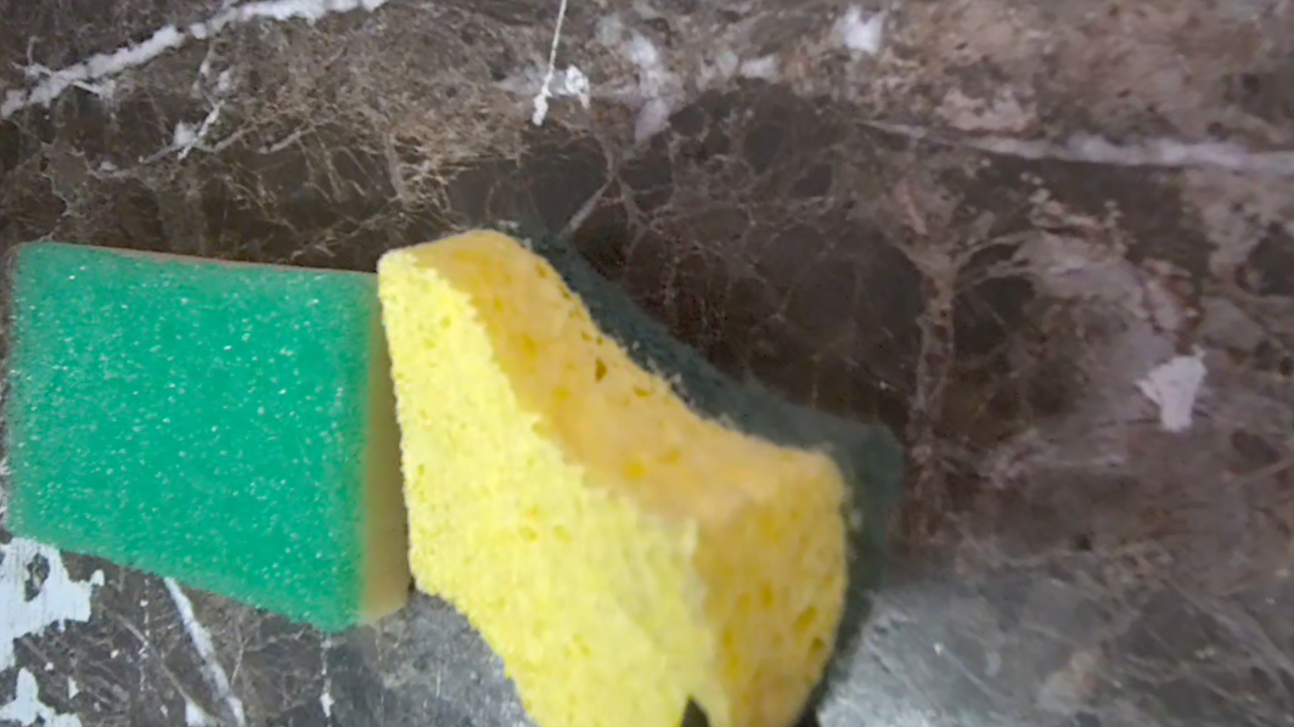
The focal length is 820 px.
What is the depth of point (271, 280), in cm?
17.4
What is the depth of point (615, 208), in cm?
16.6
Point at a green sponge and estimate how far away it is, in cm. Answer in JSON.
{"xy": [185, 420], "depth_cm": 18.3}
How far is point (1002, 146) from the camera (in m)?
0.139
